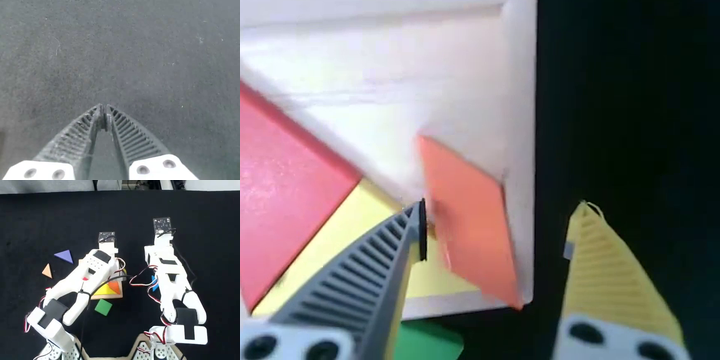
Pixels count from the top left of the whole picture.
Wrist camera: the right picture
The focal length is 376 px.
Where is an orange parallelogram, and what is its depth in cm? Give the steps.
Position in the image: (468, 227)
Endpoints: (434, 228), (506, 215)
Span in the image = √((506 − 434)² + (228 − 215)²) = 73 px
Physical span ≈ 2.8 cm
Depth = focal length × physical span / span in the image = 376 × 2.8 / 73 = 14.4 cm
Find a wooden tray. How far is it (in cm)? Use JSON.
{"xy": [521, 62], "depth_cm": 12.5}
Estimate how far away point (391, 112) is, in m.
0.129
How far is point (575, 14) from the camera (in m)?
0.125
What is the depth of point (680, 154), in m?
0.143
